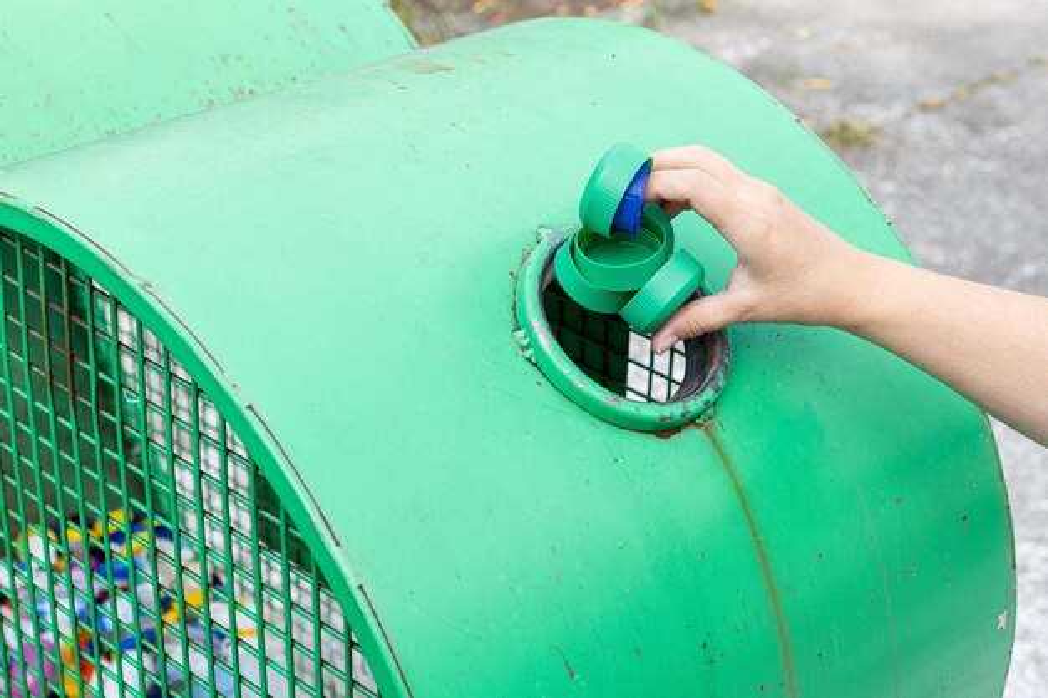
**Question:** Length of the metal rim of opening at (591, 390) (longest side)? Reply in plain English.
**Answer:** It's about 0.115 m long.

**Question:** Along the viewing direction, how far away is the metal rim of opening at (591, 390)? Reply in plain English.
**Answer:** 1.183 m.

